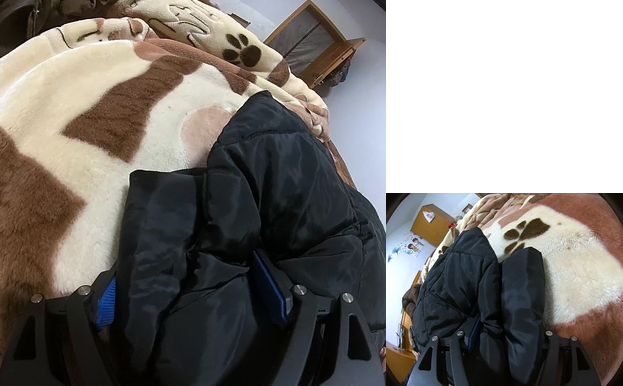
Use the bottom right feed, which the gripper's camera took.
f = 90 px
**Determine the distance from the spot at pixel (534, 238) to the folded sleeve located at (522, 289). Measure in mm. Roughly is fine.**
108 millimetres.

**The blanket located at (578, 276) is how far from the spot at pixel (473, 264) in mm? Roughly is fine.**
135 millimetres.

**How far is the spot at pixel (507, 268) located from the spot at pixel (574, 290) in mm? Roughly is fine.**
82 millimetres.

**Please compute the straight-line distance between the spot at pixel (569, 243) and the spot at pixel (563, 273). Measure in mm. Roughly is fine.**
47 millimetres.

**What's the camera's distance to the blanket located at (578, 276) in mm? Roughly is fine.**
73 millimetres.

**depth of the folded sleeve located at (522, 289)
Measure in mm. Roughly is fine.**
87 millimetres.

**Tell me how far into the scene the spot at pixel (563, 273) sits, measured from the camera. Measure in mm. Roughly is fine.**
87 millimetres.

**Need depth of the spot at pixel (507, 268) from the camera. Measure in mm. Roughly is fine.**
108 millimetres.

